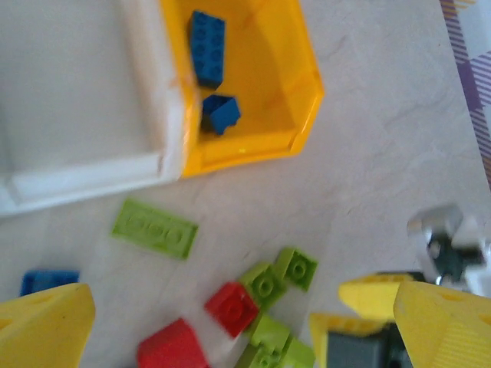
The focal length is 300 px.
Would a gripper nudging the white bin seen at (77, 92) straight to the image's vertical midline push it left or right?
=> right
If someone looks at a mirrored copy of this photo, which side, right or left, should they search for the white bin seen at (77, 92)?
=> right
